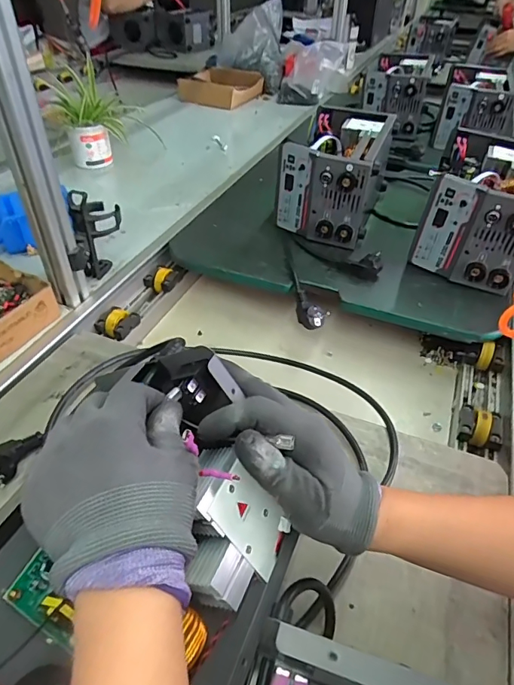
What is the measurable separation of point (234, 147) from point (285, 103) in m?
0.26

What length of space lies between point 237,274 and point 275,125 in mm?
828

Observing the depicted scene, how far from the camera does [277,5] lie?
1916mm

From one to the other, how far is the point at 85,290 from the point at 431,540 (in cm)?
60.1

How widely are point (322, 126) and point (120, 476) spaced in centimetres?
88.1

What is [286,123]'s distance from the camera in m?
1.39

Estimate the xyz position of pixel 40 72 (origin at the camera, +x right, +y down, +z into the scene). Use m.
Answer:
(-0.847, -1.056, 1.812)

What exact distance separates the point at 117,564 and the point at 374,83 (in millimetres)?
1352

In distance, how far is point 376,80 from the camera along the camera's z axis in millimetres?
1243

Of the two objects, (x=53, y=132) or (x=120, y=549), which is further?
(x=53, y=132)

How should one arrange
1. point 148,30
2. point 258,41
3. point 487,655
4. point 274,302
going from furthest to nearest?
1. point 148,30
2. point 258,41
3. point 274,302
4. point 487,655

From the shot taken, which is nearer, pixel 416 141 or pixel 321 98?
pixel 416 141

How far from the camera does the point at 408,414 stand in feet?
2.21

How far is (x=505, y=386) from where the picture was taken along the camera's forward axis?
675mm

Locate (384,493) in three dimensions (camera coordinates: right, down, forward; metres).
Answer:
(0.096, 0.114, 0.348)

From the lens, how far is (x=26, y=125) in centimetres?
54.8

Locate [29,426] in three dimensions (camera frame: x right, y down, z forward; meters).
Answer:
(-0.263, 0.097, 0.534)

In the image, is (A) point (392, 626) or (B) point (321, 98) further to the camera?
(B) point (321, 98)

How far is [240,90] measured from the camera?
1.52 meters

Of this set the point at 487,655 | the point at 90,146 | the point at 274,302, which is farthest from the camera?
the point at 90,146

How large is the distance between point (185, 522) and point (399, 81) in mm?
1315

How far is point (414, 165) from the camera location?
3.884 ft

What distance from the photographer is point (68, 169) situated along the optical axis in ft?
3.60
